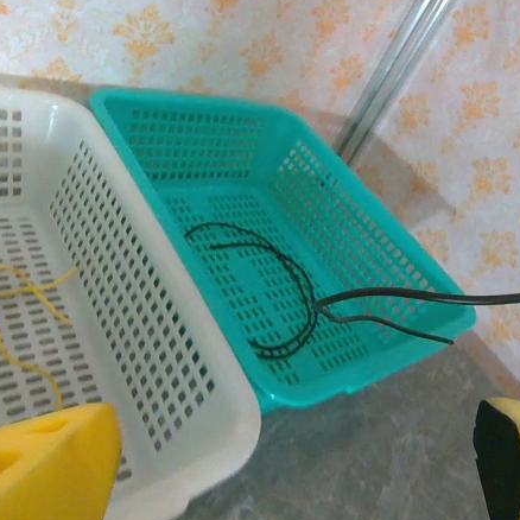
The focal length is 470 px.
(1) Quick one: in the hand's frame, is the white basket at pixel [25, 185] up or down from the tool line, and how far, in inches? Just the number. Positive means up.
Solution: -2.2
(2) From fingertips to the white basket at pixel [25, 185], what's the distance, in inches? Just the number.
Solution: 16.2
